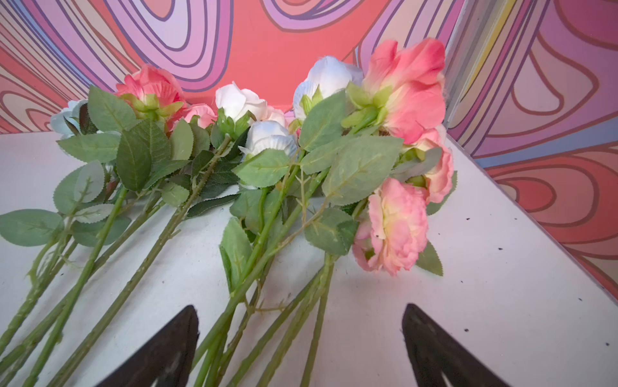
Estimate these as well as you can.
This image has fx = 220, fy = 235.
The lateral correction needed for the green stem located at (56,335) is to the left.
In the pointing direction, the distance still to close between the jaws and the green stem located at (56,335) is 3 centimeters.
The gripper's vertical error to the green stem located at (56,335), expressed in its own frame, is 6 centimeters down.
